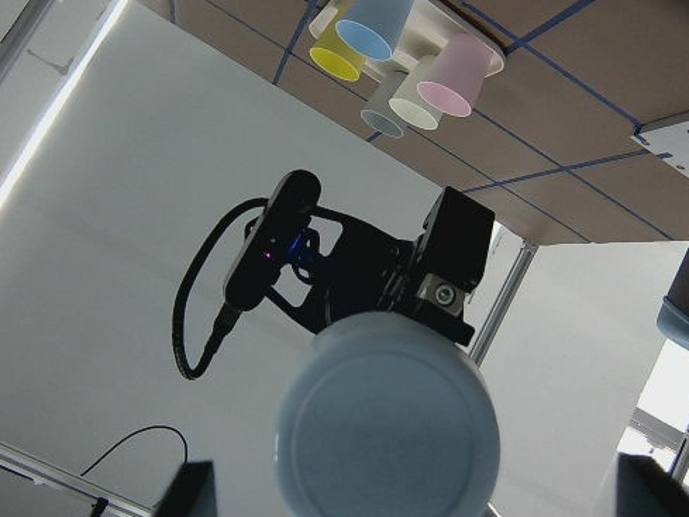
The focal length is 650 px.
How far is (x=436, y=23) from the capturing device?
0.812m

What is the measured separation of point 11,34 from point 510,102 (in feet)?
3.334

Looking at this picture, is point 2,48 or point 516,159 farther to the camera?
point 2,48

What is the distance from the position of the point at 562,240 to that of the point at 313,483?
1.308 m

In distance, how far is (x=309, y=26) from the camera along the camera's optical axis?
40.22 inches

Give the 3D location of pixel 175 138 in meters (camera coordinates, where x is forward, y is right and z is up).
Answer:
(2.386, -0.616, 0.438)

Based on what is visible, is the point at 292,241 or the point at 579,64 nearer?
the point at 292,241

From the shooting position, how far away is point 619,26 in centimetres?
64.0

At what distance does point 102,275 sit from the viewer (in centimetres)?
235.6

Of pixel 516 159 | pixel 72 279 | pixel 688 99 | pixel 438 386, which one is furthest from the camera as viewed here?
pixel 72 279

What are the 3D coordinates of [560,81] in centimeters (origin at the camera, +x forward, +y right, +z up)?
(80.1, 27.1, 22.3)

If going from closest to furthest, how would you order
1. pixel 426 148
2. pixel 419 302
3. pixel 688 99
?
pixel 419 302 → pixel 688 99 → pixel 426 148

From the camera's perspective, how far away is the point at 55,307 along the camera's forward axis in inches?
91.86

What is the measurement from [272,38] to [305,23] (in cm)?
14.8

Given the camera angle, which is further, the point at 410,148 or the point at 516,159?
the point at 410,148

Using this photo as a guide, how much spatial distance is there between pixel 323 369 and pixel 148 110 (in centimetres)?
233.8

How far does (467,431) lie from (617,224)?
1.073 metres

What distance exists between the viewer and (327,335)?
0.776 feet

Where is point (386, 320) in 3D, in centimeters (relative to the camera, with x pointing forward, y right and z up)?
(23.1, 1.5, -2.2)

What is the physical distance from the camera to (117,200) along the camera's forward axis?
2359 millimetres

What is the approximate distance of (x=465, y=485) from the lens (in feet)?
0.701

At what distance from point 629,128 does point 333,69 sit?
414 mm

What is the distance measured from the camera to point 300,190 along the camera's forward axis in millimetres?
366
